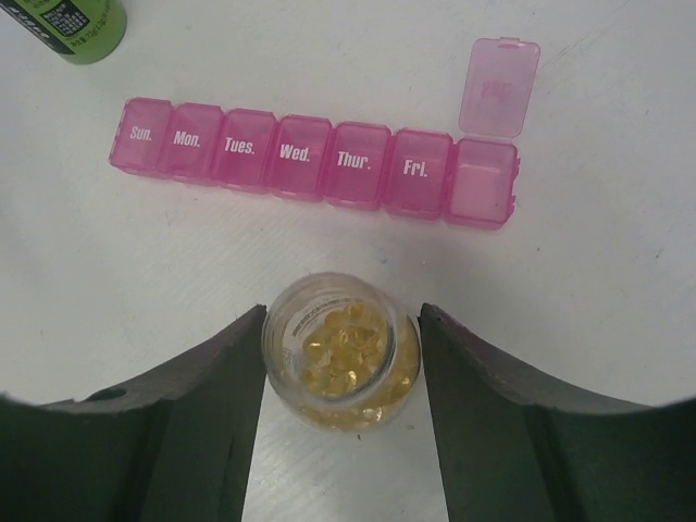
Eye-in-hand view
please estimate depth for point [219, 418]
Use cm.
About 9 centimeters from the camera.

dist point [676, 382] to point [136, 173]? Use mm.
I'd say 275 millimeters.

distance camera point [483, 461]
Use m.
It's 0.08 meters away.

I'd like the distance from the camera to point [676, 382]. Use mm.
179 millimeters, roughly.

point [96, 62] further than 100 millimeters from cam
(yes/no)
Yes.

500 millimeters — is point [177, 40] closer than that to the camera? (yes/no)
Yes.

